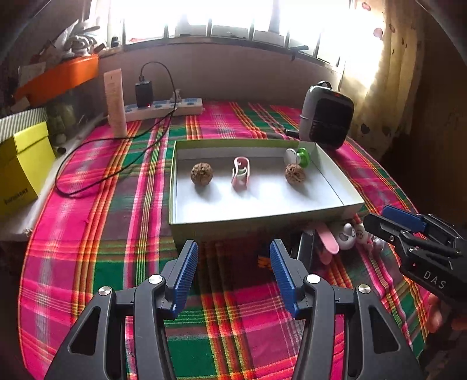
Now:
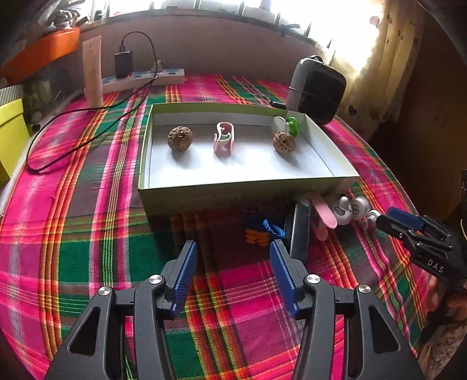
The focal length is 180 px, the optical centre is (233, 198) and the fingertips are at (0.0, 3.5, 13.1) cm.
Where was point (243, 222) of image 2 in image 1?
[256, 250]
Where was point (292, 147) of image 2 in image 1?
[302, 178]
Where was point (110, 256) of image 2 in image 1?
[142, 275]
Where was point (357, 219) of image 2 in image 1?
[362, 243]
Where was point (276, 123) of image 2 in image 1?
[288, 154]
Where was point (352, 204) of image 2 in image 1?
[356, 229]
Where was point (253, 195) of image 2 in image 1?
[266, 227]
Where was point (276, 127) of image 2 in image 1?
[288, 159]
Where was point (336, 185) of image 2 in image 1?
[341, 213]
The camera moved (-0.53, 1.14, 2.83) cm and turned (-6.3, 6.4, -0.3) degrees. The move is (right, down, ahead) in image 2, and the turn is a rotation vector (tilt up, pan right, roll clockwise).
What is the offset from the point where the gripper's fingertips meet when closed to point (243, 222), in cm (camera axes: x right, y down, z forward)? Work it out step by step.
Same point in image 1: (256, 250)
Lens distortion: small
Without the rotation = (256, 250) rotated by (6.3, -6.4, 0.3) degrees = (235, 229)
Disparity in x = 235 − 243 = -8 px, too small to triangulate
Depth ≈ 15.5 cm
Right of the camera = (x − centre x) × depth / focal length = (243 − 233) × 15.5 / 180 = 0.9 cm
Down from the camera = (y − centre y) × depth / focal length = (222 − 198) × 15.5 / 180 = 2.1 cm
From the fingertips = (right, down, depth) − fingertips = (0.9, 2.1, 15.5) − (0.0, 3.5, 13.1) = (0.9, -1.4, 2.4) cm
Between the fingers? no
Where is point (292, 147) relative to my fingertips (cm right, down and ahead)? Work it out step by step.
Same point in image 1: (302, 178)
Lens distortion: too large to triangulate
Depth ≈ 21.7 cm
Right of the camera ≈ 7.5 cm
Down from the camera ≈ -6.6 cm
From the fingertips = (right, down, depth) − fingertips = (7.5, -6.6, 21.7) − (0.0, 3.5, 13.1) = (7.5, -10.1, 8.6) cm
Between the fingers? no
